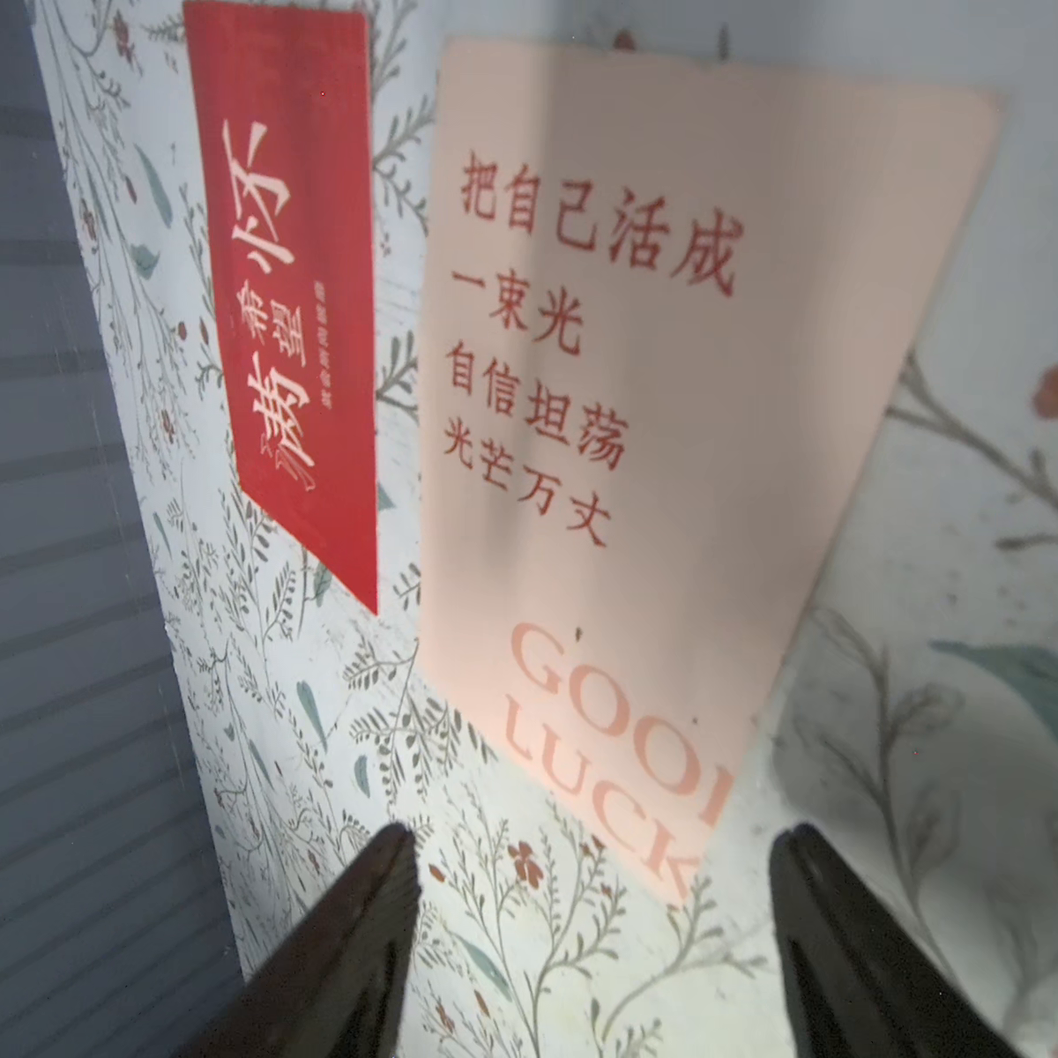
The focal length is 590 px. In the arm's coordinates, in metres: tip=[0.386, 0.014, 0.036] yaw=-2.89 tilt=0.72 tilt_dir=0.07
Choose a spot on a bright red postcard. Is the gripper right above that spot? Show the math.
Bright red postcard: pixel (291, 303)
Where the gripper would land: (696, 767)
Error right in the picture ≈ -0.135 m
Error up in the picture ≈ 0.077 m
Picture right, in the arm's axes = (cos(yaw), sin(yaw)) = (cos(-2.89), sin(-2.89)) = (-0.969, -0.249)
Picture up, in the arm's axes = (-sin(yaw), cos(yaw)) = (0.249, -0.969)
Move = error right × picture right + error up × picture up = -0.135 × (-0.969, -0.249) + 0.077 × (0.249, -0.969) = (0.150, -0.041) m
Target = tip + move = (0.386, 0.014) + (0.150, -0.041) = (0.536, -0.027) m
Length of the move = √(0.150² + (-0.041)²) = 0.156 m
Lined up (within 0.02 m)? 0.156 ≥ 0.02, so no
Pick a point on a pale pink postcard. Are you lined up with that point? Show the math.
Pale pink postcard: pixel (662, 413)
Where the gripper would land: (696, 767)
Error right in the picture ≈ -0.009 m
Error up in the picture ≈ 0.062 m
Picture right, in the arm's axes = (cos(yaw), sin(yaw)) = (cos(-2.89), sin(-2.89)) = (-0.969, -0.249)
Picture up, in the arm's axes = (-sin(yaw), cos(yaw)) = (0.249, -0.969)
Move = error right × picture right + error up × picture up = -0.009 × (-0.969, -0.249) + 0.062 × (0.249, -0.969) = (0.024, -0.058) m
Target = tip + move = (0.386, 0.014) + (0.024, -0.058) = (0.410, -0.044) m
Length of the move = √(0.024² + (-0.058)²) = 0.063 m
Lined up (within 0.02 m)? 0.063 ≥ 0.02, so no
